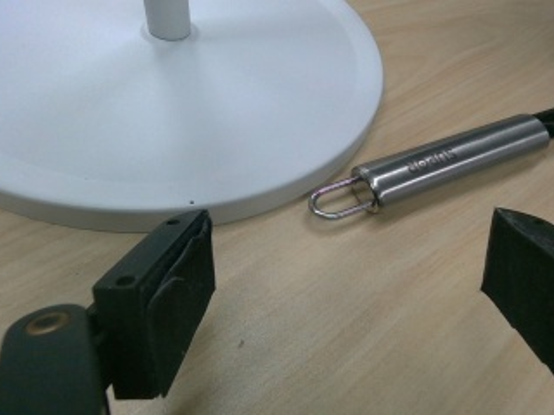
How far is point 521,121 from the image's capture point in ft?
0.53

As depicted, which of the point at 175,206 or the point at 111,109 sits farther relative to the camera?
the point at 111,109

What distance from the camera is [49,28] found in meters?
0.17

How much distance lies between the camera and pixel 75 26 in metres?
0.17

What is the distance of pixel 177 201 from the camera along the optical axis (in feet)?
0.41

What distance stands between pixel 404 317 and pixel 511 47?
0.22 metres

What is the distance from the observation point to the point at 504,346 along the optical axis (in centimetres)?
12.1

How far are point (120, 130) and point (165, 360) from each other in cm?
9.8

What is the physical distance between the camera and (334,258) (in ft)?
0.44

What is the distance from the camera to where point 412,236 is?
0.14 meters

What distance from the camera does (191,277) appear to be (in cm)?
8.3

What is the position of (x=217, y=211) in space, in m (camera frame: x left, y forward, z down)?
(0.020, 0.130, 0.001)

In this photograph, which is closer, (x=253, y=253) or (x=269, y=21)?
(x=253, y=253)

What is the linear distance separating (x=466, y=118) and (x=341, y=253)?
0.370 feet

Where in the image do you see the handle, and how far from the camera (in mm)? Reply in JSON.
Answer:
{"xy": [452, 158], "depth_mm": 148}

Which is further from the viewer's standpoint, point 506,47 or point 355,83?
point 506,47

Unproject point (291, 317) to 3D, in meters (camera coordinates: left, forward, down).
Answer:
(-0.005, 0.120, 0.035)

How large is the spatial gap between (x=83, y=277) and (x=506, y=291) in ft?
0.39
